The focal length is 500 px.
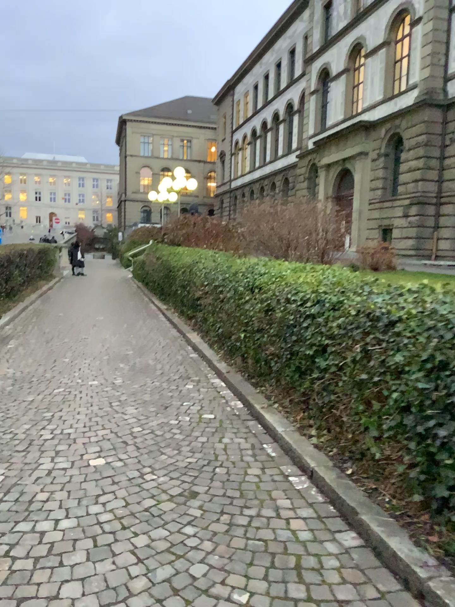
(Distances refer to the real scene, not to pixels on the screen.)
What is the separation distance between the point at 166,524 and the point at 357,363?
1.62 m

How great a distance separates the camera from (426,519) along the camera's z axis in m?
2.54

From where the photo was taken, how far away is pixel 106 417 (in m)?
4.27

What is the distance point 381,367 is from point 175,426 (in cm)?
177

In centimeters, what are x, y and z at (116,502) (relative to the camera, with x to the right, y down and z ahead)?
(-63, 117, 286)

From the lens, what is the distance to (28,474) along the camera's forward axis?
323 centimetres

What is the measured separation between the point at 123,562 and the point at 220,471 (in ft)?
3.41

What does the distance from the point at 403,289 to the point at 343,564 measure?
2.10 m

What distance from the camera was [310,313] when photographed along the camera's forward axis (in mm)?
4297

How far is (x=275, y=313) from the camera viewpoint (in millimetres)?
4863

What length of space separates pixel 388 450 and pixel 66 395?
3.14 m

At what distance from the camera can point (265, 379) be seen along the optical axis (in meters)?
4.90

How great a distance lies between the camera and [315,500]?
9.60 feet

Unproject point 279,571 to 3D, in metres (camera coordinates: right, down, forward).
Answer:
(0.24, 1.26, 2.30)

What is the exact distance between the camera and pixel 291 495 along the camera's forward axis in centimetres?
297

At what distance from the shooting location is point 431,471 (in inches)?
103

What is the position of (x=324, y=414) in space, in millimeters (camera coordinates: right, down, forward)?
(736, 885, 3760)

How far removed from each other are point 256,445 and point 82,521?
1449 mm
